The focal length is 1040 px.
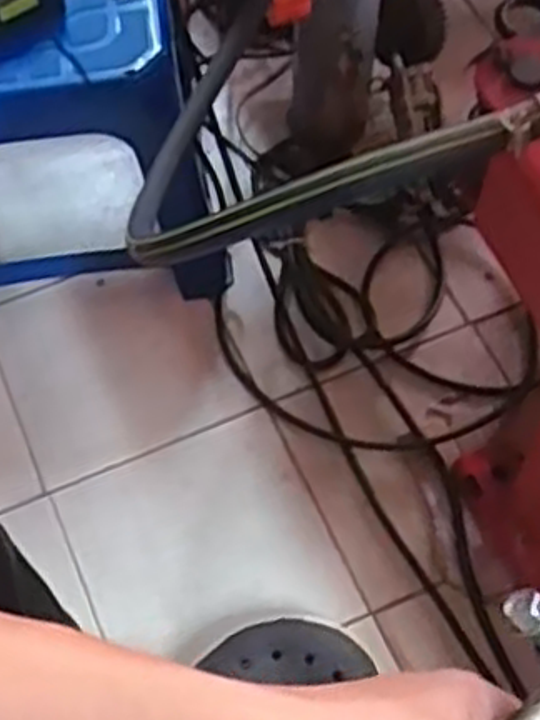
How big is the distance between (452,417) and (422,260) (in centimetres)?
16.7

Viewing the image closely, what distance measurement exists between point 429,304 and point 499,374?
9.3 cm

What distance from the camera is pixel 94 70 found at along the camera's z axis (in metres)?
0.781

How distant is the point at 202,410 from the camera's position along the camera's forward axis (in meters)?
0.906

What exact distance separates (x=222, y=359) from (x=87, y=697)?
0.656 m

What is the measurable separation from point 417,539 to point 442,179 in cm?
35.8

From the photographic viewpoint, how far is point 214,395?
0.910m

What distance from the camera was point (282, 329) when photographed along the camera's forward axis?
3.064ft

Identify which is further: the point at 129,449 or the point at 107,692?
the point at 129,449

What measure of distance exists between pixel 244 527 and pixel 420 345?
23.0cm

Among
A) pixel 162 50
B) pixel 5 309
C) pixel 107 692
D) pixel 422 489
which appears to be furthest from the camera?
pixel 5 309

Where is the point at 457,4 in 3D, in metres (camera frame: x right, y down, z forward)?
(0.212, -0.402, 1.193)

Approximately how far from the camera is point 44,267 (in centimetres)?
93.5

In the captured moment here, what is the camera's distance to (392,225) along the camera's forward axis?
1.001m

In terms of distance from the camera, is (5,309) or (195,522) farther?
(5,309)

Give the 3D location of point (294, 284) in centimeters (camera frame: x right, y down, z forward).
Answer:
(2.2, -6.9, 95.5)

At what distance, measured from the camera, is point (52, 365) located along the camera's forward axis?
935mm

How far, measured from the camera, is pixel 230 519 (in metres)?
0.874

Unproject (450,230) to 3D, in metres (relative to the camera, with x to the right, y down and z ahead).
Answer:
(0.172, -0.123, 1.001)

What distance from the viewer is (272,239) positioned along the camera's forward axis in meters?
0.966

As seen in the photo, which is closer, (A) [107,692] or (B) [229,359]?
(A) [107,692]

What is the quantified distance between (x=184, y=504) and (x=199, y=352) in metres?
0.141

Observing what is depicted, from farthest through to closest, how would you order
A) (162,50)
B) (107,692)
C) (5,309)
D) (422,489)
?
1. (5,309)
2. (422,489)
3. (162,50)
4. (107,692)
